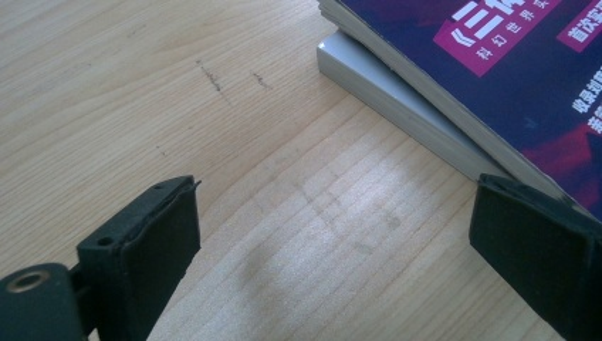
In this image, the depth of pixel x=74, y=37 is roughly 0.203 meters.
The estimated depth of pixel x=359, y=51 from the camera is 0.143 meters.
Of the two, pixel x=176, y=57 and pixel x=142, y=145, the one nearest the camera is pixel x=142, y=145.
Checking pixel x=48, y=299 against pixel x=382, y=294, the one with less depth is pixel x=48, y=299.
